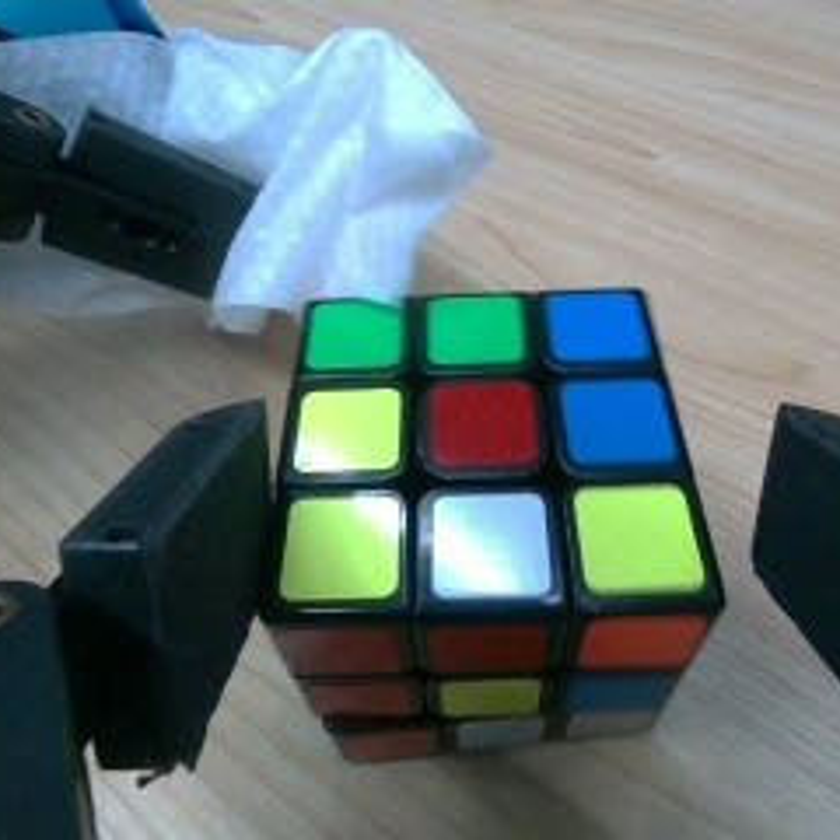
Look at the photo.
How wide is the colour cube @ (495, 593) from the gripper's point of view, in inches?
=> 2 inches
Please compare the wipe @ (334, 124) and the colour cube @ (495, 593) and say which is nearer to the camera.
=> the colour cube
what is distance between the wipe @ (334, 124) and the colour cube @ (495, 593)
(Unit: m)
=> 0.09 metres
